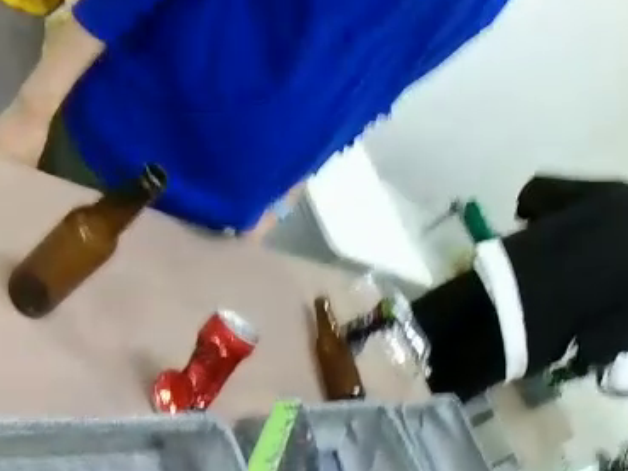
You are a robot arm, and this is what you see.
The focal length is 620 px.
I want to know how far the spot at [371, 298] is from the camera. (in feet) ~4.2 ft
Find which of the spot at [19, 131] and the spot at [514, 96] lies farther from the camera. the spot at [514, 96]
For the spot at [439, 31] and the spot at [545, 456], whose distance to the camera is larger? the spot at [545, 456]
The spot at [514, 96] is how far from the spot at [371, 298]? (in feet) ~7.3 ft
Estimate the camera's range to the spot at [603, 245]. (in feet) ~4.6 ft
